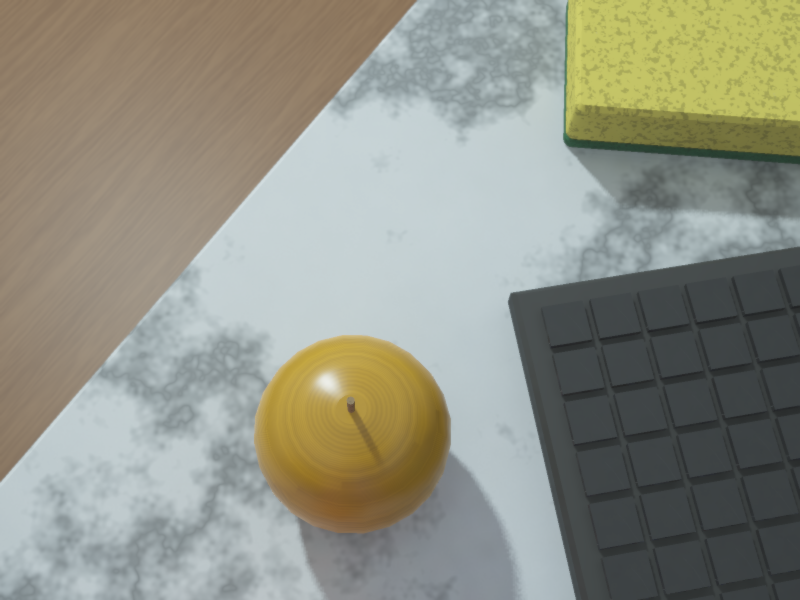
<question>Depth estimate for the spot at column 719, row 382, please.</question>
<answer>Approx. 40.3 centimetres</answer>
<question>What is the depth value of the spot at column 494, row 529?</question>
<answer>Approx. 39.8 centimetres</answer>
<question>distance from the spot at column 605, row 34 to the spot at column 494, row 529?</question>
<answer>Approx. 20.2 centimetres</answer>
